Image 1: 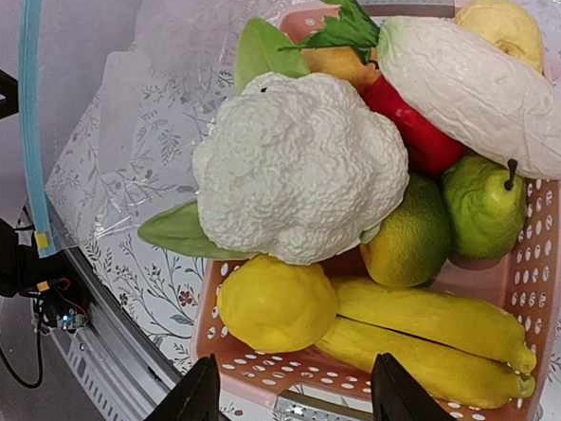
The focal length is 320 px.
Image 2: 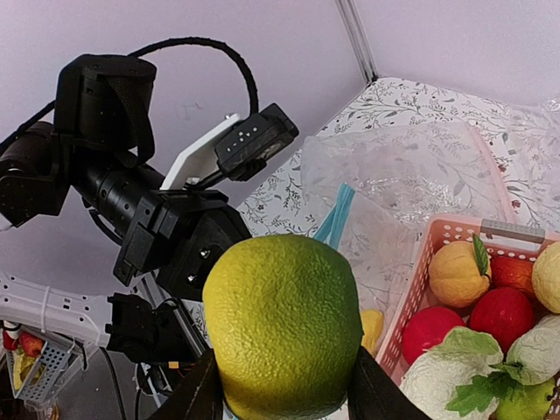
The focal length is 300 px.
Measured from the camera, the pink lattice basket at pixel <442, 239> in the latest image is 334 mm away.
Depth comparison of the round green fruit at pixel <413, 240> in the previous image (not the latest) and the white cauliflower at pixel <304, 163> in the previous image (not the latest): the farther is the round green fruit.
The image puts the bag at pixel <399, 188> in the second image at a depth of 466 mm.
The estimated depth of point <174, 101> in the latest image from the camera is 501 mm.
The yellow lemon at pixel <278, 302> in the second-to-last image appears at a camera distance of 167 mm.
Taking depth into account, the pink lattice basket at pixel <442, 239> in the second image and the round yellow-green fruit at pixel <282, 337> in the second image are 326 mm apart.
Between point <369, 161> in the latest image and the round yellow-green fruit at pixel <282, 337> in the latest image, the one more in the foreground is the round yellow-green fruit at pixel <282, 337> in the latest image.
